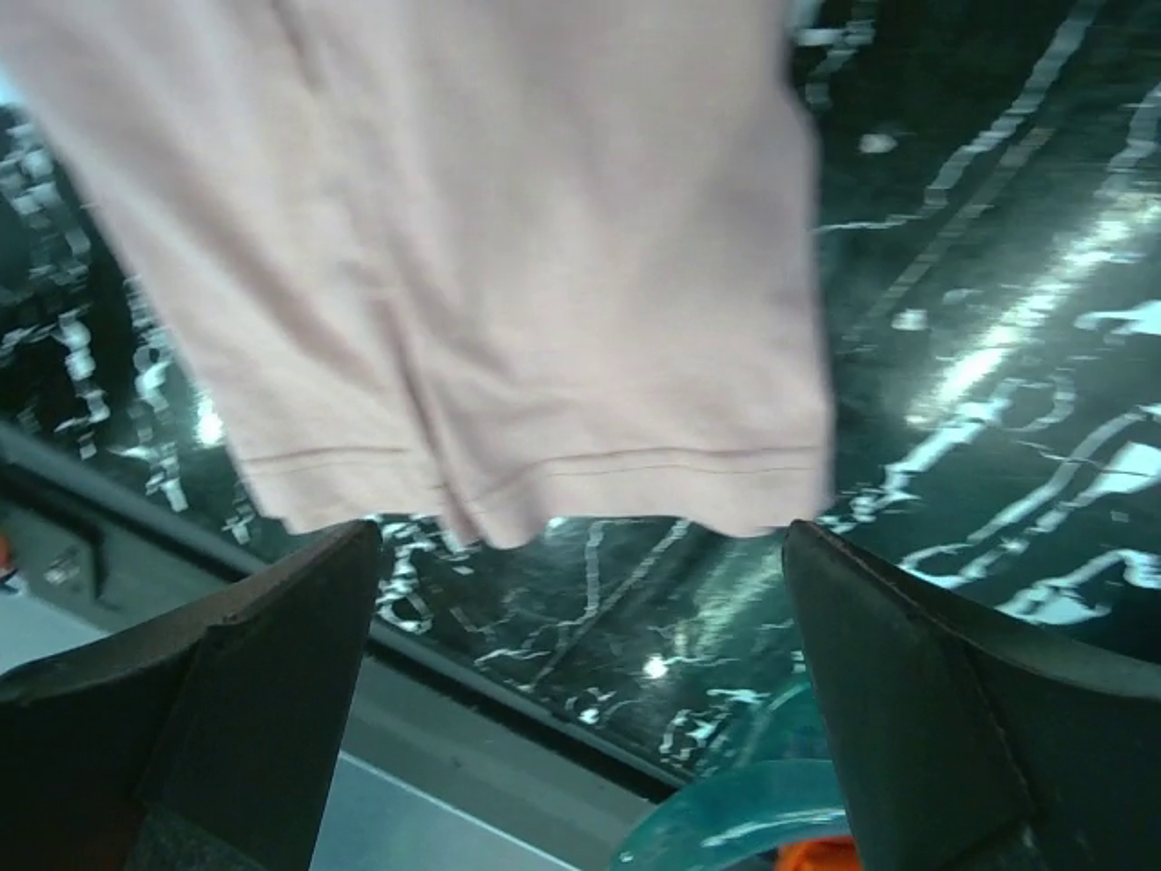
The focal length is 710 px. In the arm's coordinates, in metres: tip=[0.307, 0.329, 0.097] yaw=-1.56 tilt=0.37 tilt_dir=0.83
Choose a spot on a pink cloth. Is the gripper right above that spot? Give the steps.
Pink cloth: at (474, 254)
Spot straight below the gripper: (655, 357)
Gap right in the picture ≈ -0.055 m
Gap up in the picture ≈ 0.027 m
Picture right, in the arm's axes = (cos(yaw), sin(yaw)) = (cos(-1.56), sin(-1.56)) = (0.011, -1.000)
Picture up, in the arm's axes = (-sin(yaw), cos(yaw)) = (1.000, 0.011)
Move = gap right × picture right + gap up × picture up = -0.055 × (0.011, -1.000) + 0.027 × (1.000, 0.011) = (0.026, 0.055) m
Target = tip + move = (0.307, 0.329) + (0.026, 0.055) = (0.333, 0.384) m
Length of the move = √(0.026² + 0.055²) = 0.061 m
Lined up (within 0.02 m)? 0.061 ≥ 0.02, so no
